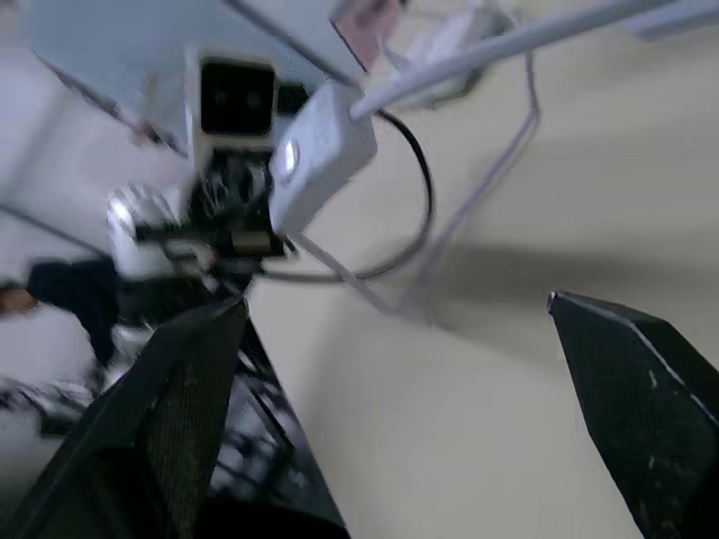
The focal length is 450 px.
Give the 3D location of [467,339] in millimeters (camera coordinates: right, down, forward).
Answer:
(64, 39, 248)

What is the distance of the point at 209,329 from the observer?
7.9cm

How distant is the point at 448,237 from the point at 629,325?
0.779 ft

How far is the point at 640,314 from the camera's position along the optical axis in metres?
0.076

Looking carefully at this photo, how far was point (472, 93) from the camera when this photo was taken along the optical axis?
0.379m

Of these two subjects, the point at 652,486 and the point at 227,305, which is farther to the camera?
the point at 227,305

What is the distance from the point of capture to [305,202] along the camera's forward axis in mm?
158

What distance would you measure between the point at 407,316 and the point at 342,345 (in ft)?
0.239

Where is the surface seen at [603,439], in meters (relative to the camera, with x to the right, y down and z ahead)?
(0.045, 0.031, 0.079)

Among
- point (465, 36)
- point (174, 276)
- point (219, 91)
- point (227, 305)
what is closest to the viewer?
point (227, 305)

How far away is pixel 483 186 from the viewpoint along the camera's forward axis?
304 millimetres

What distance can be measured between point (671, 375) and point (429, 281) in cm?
23.7

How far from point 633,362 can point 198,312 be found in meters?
0.078

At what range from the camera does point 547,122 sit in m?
0.282

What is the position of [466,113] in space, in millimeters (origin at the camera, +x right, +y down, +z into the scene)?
(94, -130, 368)

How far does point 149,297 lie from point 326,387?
0.147 metres

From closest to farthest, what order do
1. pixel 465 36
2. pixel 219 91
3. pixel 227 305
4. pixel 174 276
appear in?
pixel 227 305, pixel 219 91, pixel 174 276, pixel 465 36

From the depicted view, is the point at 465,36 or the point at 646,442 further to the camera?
the point at 465,36

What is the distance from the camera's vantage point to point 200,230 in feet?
0.761

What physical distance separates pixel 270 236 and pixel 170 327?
0.544 feet

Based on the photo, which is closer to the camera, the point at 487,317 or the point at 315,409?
the point at 487,317

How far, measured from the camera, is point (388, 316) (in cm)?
31.7

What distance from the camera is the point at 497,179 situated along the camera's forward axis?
29.7cm
